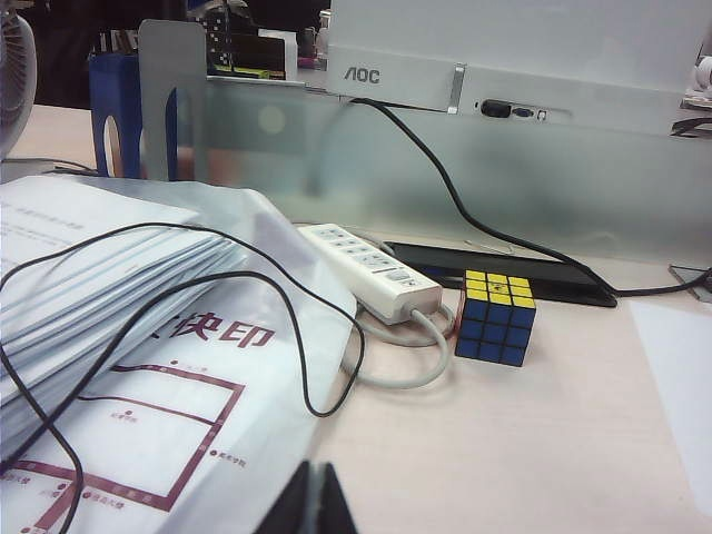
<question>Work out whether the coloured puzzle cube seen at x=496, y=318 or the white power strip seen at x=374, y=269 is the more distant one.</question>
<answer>The farther one is the white power strip.</answer>
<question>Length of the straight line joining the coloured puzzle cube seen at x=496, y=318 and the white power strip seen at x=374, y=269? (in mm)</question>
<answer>I'd say 126 mm.</answer>
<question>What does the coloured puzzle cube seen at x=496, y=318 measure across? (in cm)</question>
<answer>roughly 5.8 cm</answer>
